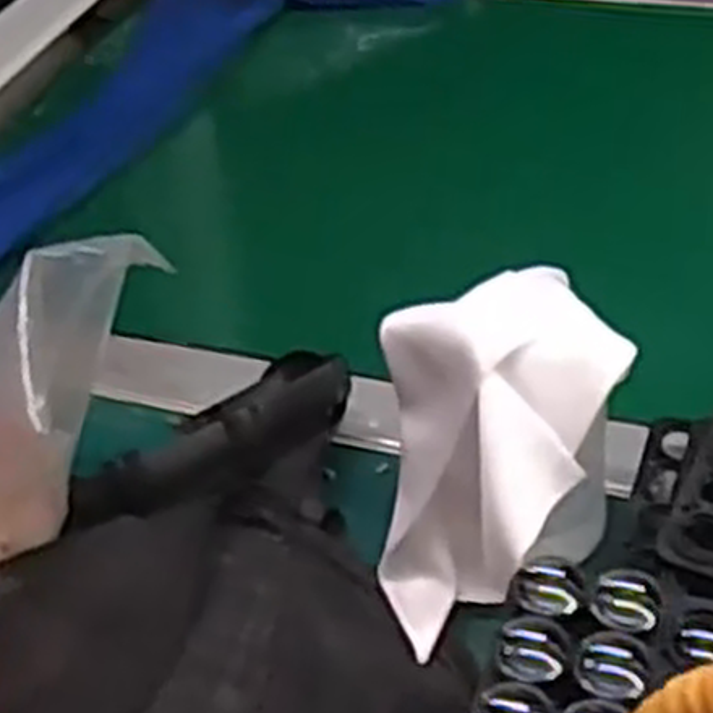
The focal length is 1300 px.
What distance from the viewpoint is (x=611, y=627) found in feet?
1.265

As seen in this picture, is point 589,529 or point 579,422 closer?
point 579,422

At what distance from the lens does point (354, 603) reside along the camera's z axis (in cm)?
49.6

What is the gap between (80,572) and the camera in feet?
1.666

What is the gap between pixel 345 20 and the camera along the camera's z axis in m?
0.936

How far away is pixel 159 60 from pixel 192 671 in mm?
513

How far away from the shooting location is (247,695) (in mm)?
464

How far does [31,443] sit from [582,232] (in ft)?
1.962

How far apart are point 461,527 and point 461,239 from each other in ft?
1.866

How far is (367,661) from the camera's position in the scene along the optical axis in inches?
18.89

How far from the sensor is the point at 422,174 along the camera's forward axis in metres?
1.018

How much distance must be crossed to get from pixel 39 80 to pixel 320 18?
0.673 ft

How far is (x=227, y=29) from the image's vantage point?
897 mm

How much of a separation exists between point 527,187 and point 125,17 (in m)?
0.333

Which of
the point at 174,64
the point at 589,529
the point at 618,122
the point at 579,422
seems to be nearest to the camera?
the point at 579,422

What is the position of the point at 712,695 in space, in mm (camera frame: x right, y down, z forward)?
(88, 83, 324)

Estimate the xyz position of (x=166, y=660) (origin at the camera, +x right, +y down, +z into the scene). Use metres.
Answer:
(-0.068, 0.108, 0.476)

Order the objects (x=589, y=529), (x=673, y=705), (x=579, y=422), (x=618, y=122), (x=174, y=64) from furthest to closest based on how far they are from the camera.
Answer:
1. (x=618, y=122)
2. (x=174, y=64)
3. (x=589, y=529)
4. (x=579, y=422)
5. (x=673, y=705)

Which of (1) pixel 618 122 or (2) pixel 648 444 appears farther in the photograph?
(1) pixel 618 122

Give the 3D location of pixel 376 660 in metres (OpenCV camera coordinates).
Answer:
(0.008, 0.110, 0.481)

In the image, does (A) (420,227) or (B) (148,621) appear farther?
(A) (420,227)

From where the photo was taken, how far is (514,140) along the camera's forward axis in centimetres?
99.5

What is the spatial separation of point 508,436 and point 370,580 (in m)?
0.093
